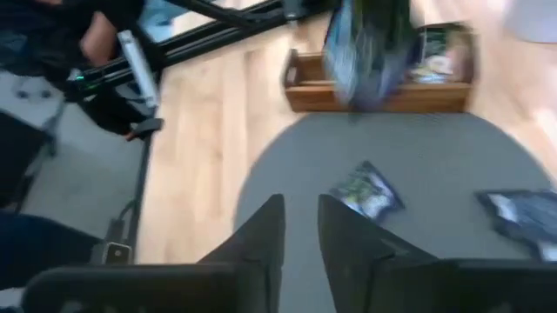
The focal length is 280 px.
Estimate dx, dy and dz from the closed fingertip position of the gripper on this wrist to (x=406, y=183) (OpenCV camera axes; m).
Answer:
(0.152, 0.013, 0.239)

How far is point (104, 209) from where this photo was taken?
5.348 feet

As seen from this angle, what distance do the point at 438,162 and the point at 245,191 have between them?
0.26m

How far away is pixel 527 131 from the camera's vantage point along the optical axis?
1.088 ft

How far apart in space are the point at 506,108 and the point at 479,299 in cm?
42.2

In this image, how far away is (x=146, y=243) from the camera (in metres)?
0.43

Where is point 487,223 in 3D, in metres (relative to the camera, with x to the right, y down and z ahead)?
(0.228, 0.070, 0.301)

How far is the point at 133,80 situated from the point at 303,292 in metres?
0.60

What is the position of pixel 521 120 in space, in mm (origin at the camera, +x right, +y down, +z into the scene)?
(300, -46, 340)

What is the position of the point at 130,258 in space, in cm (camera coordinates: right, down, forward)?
(-21.8, 15.1, 42.0)

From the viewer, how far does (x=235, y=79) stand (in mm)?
543

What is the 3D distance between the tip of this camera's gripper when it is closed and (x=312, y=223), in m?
0.27

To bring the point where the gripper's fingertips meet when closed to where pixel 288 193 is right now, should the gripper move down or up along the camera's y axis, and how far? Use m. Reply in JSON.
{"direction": "down", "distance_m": 0.031}

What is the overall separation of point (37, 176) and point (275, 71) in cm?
228.5

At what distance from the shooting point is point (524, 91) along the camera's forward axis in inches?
13.97

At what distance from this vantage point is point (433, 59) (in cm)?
34.6

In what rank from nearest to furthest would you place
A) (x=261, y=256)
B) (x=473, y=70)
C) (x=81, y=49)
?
(x=261, y=256)
(x=473, y=70)
(x=81, y=49)

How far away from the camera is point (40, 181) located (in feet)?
6.45

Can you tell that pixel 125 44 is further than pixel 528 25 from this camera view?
Yes

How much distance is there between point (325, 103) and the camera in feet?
1.38

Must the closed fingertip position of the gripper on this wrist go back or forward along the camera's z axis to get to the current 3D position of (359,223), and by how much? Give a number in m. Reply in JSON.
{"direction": "back", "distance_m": 0.030}

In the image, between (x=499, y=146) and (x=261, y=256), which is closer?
(x=261, y=256)

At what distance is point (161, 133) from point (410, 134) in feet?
1.42

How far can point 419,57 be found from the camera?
353 millimetres

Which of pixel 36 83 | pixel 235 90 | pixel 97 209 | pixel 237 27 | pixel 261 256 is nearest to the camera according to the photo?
pixel 261 256

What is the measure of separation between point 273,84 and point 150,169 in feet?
0.89
